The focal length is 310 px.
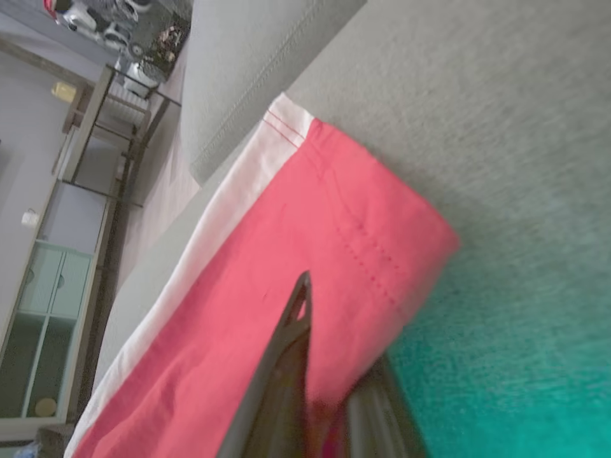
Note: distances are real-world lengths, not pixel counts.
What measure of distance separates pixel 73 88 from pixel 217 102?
2.860 meters

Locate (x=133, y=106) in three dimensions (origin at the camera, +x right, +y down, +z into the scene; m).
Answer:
(-1.516, -1.082, 2.925)

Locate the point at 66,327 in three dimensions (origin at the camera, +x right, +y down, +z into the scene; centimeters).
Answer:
(-139.9, 57.9, 183.5)

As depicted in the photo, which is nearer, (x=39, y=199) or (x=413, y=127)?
(x=413, y=127)

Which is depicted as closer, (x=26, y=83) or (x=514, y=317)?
(x=514, y=317)

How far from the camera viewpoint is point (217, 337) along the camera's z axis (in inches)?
5.96

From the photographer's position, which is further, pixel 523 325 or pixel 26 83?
pixel 26 83

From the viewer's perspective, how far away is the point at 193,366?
0.513ft

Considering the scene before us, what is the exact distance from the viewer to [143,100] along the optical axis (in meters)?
3.219

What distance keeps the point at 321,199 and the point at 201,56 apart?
0.490 meters

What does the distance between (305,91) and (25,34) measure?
12.941 ft

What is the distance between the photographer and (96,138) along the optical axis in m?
2.572

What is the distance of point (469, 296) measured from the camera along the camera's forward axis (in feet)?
0.284

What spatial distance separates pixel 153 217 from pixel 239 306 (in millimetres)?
1970

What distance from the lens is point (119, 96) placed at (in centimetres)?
297.1

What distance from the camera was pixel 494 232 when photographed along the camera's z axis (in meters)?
0.086

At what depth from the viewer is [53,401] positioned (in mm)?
1624

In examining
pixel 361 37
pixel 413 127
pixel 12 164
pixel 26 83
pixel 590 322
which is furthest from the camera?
pixel 26 83

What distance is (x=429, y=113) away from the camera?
11.8 centimetres

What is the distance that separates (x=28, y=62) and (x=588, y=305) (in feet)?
12.563

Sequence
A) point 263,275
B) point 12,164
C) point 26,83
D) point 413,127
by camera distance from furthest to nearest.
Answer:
1. point 26,83
2. point 12,164
3. point 263,275
4. point 413,127

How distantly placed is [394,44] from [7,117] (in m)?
3.315

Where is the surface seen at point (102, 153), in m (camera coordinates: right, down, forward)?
(-1.568, -0.579, 2.532)
